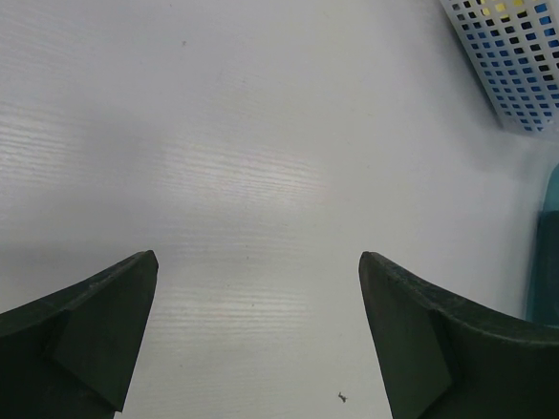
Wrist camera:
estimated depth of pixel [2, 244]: 7.3 in
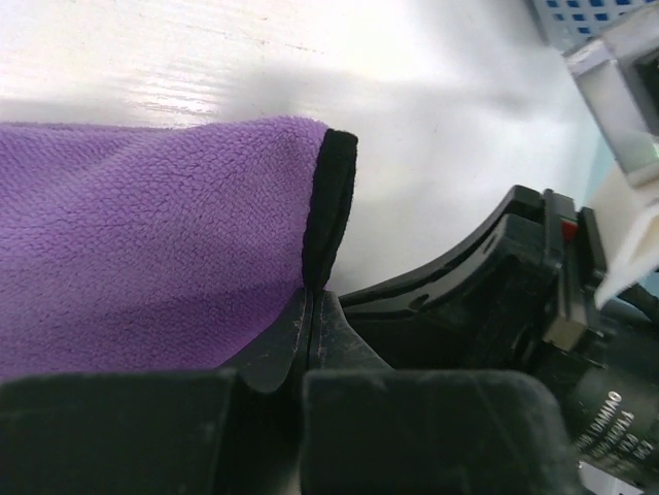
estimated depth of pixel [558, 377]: 4.2 in
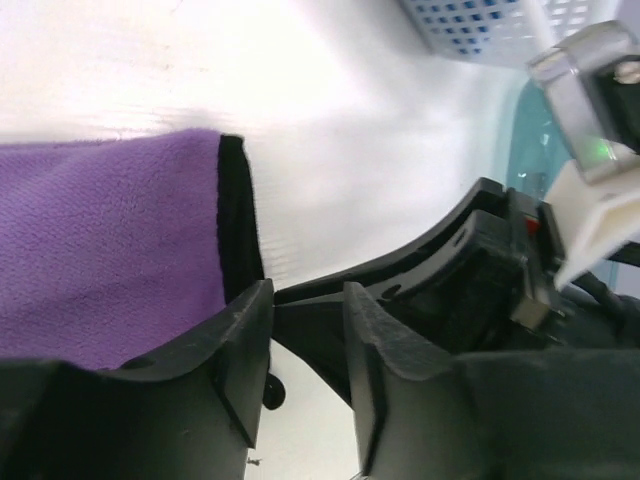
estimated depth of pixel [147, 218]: 6.7 in
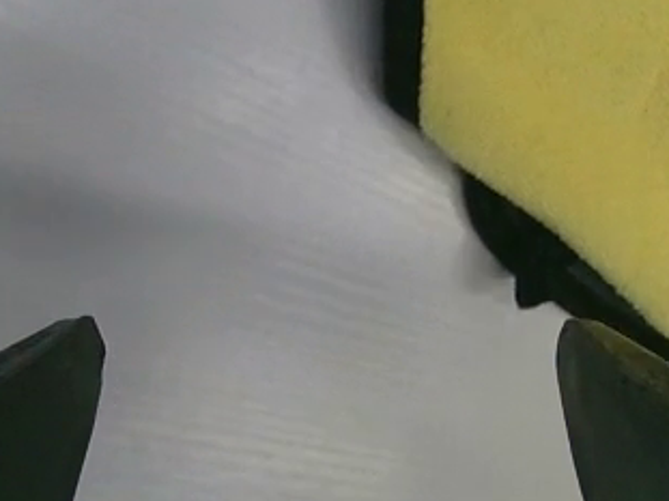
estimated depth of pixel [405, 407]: 9.3 in
